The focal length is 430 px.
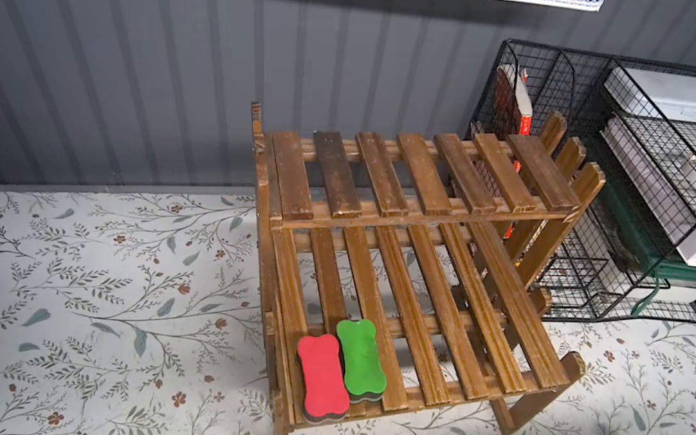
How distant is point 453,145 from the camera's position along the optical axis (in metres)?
0.44

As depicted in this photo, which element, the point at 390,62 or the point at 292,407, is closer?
the point at 292,407

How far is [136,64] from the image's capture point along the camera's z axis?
24.19 inches

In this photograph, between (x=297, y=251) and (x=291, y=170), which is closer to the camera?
(x=291, y=170)

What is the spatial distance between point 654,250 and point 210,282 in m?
0.63

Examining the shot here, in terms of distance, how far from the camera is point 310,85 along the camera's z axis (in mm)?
670

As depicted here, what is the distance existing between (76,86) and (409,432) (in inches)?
24.23

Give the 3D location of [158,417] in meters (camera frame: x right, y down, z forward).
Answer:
(-0.216, 0.215, 0.473)

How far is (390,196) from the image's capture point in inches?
14.69

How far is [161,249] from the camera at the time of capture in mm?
632

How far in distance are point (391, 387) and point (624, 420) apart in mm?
392

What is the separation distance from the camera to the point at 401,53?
25.94 inches

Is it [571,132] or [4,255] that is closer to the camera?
[4,255]

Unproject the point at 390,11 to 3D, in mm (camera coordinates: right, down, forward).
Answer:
(58, -251, 616)

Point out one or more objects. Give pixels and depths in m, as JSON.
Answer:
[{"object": "shelf", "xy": [424, 269], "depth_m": 0.481}, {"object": "green eraser", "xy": [360, 357], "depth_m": 0.376}, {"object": "red eraser", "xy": [322, 374], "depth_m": 0.358}]

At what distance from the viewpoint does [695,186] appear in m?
0.57

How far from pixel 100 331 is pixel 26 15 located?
0.36 m

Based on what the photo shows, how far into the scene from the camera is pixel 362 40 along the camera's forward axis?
63.7 cm
